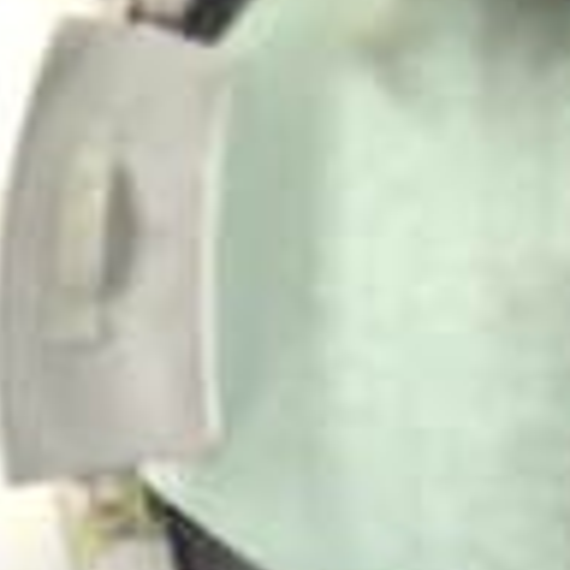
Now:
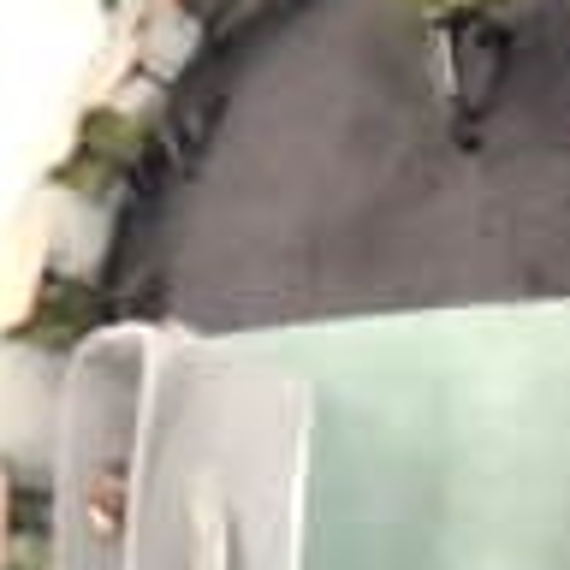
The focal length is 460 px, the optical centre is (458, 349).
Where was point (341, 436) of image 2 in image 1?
[255, 84]
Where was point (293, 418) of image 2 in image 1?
[209, 89]
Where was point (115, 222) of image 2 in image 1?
hidden
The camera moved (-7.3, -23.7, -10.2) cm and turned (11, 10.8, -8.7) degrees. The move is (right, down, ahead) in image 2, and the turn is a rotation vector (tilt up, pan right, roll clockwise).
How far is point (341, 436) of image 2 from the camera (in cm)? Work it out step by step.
Match in image 1: (255, 84)
Lens distortion: too large to triangulate
Depth by eye ≈ 39.3 cm
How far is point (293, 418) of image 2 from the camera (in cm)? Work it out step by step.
Match in image 1: (209, 89)
Lens distortion: too large to triangulate
Depth by eye ≈ 39.6 cm
